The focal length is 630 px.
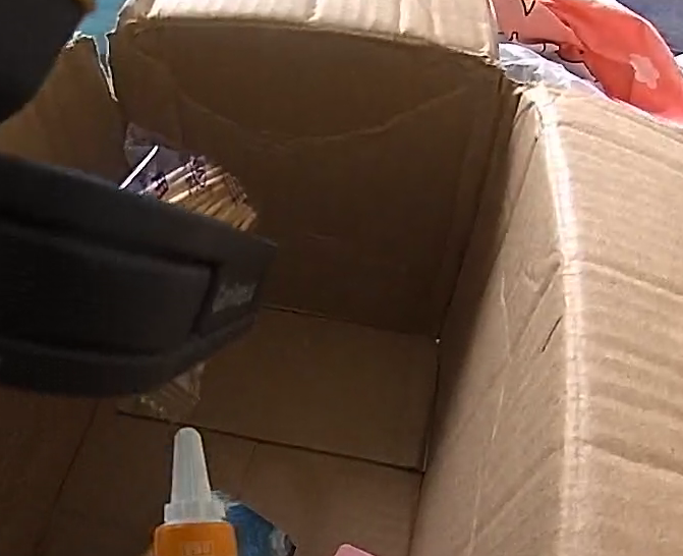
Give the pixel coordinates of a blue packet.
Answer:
(252, 533)

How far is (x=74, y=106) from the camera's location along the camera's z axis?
0.722ft

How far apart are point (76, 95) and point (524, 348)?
182 mm

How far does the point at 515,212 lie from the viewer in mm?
208

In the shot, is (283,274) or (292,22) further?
(283,274)

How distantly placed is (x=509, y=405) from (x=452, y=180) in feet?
0.395

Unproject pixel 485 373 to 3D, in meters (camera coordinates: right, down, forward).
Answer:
(0.047, 0.029, 0.199)

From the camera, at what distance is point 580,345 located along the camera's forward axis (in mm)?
128

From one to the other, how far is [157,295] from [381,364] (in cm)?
25.5

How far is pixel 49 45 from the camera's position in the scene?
0.054 meters

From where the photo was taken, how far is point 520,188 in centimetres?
20.3

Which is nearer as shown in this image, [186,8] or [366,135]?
[186,8]

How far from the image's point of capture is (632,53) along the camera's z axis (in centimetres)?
50.1

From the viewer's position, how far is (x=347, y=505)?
10.07 inches

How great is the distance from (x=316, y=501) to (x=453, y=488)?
0.262 ft

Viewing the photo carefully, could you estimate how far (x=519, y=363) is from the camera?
0.529ft

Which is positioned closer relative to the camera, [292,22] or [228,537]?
[228,537]

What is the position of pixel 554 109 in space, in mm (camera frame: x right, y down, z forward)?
(71, -58, 196)
